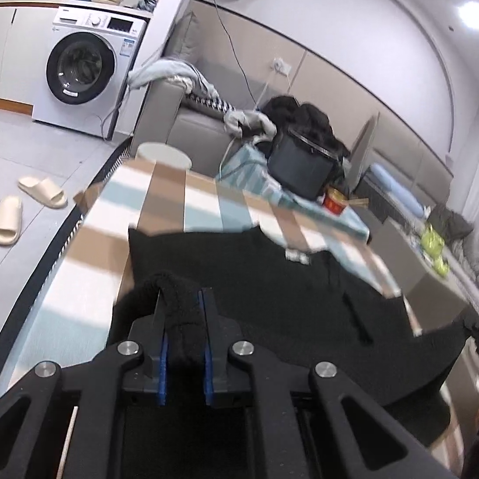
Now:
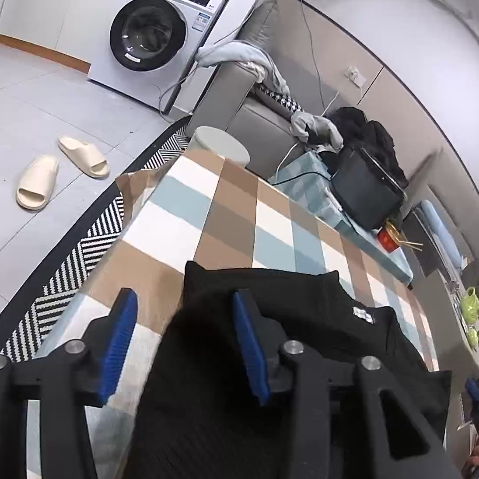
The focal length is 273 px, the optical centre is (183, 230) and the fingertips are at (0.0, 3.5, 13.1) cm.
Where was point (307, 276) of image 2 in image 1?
[233, 234]
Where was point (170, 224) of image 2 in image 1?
[116, 212]
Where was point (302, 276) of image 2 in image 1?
[227, 232]
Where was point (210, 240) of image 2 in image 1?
[148, 218]
